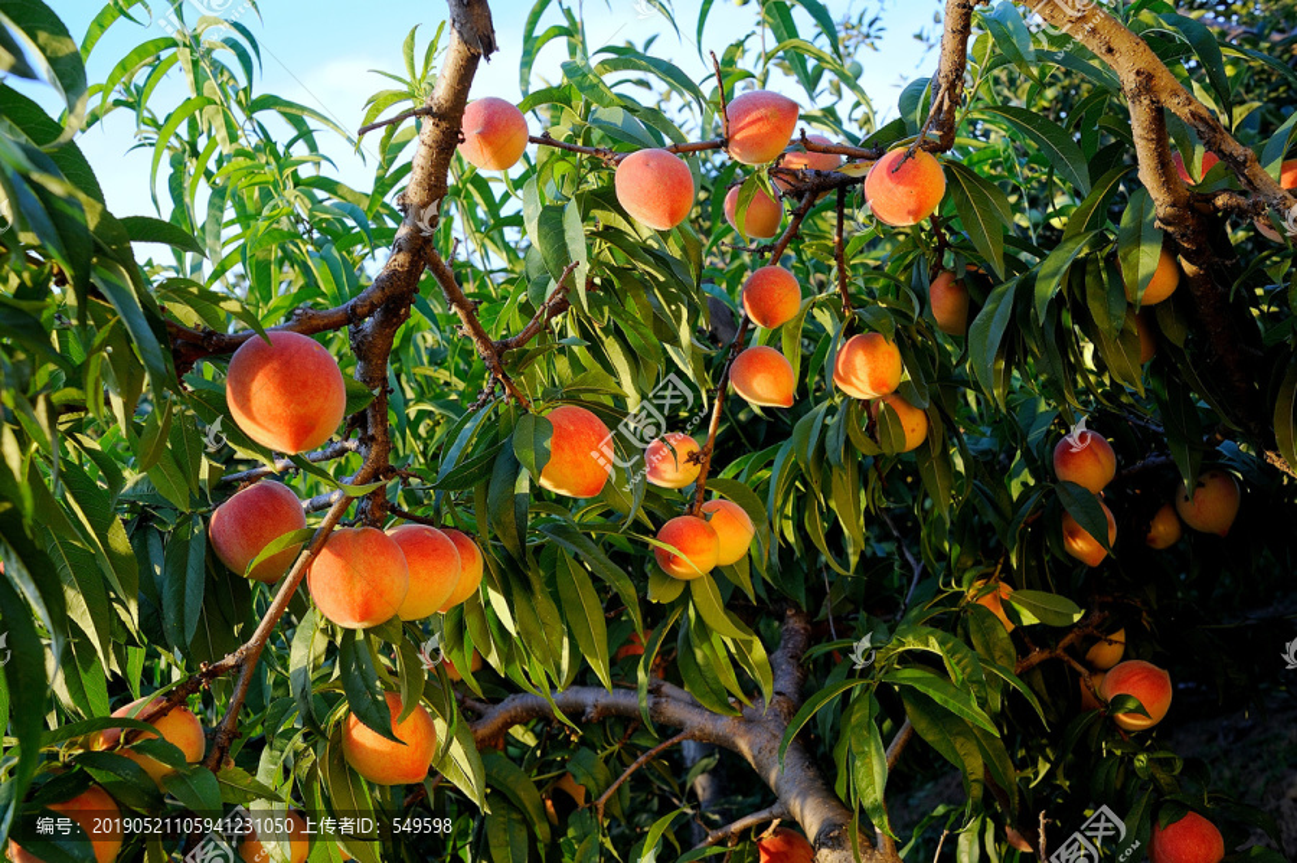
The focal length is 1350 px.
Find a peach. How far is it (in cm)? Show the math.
Pixel: (286, 392)
Edges: (238, 349), (332, 435)
Apparent span = √((332 − 238)² + (435 − 349)²) = 127 px
Real span ≈ 7.9 cm
Distance from the camera = focal length × real span / apparent span = 1350 × 7.9 / 127 = 84.0 cm
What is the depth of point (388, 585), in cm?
84.5
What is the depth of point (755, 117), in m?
1.07
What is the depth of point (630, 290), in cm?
105.6
